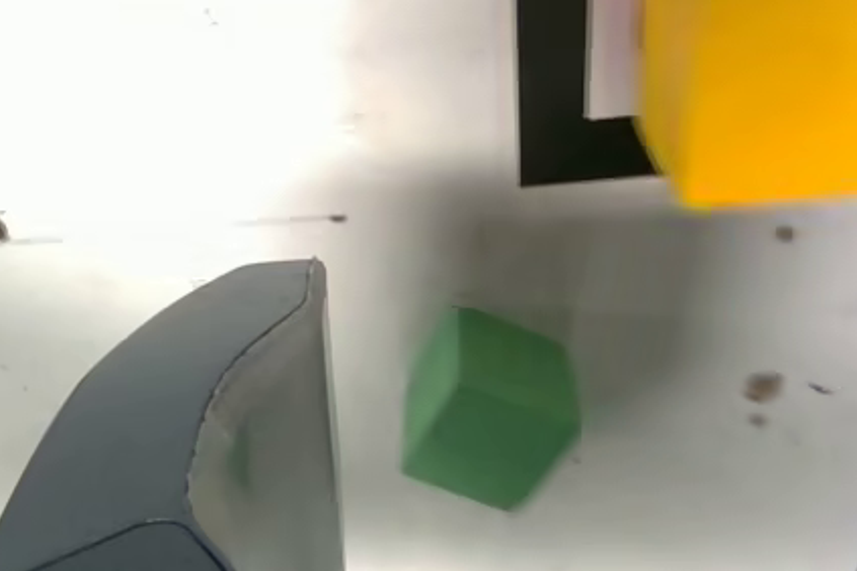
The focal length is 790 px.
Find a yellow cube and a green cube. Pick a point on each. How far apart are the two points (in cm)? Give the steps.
Yellow cube: at (805, 21), depth ≈ 11.6 cm
Green cube: at (491, 410), depth ≈ 22.1 cm
Offset across the image ≈ 7.1 cm
Depth offset = 22.1 - 11.6 = 10.5 cm
Distance = √(offset across the image² + depth offset²) = √(7.1² + 10.5²) = 12.7 cm
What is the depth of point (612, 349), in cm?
25.1
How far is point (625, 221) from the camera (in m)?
0.23
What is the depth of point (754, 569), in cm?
30.1
